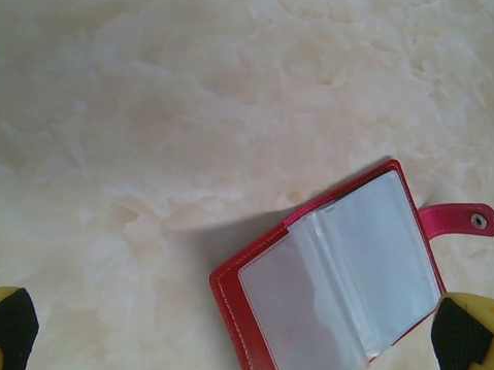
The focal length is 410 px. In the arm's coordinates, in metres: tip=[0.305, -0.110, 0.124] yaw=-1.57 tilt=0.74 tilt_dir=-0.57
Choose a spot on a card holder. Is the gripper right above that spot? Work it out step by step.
Card holder: at (339, 289)
Where the gripper would land: (129, 266)
Gap right in the picture ~ 0.117 m
Gap up in the picture ~ -0.016 m
Picture right, in the arm's axes = (cos(yaw), sin(yaw)) = (cos(-1.57), sin(-1.57)) = (0.001, -1.000)
Picture up, in the arm's axes = (-sin(yaw), cos(yaw)) = (1.000, 0.001)
Move = gap right * picture right + gap up * picture up = 0.117 * (0.001, -1.000) + (-0.016) * (1.000, 0.001) = (-0.016, -0.117) m
New position = tip + move = (0.305, -0.110) + (-0.016, -0.117) = (0.289, -0.227) m
Length of the move = sqrt((-0.016)**2 + (-0.117)**2) = 0.118 m
Lined up (within 0.02 m)? 0.118 >= 0.02, so no
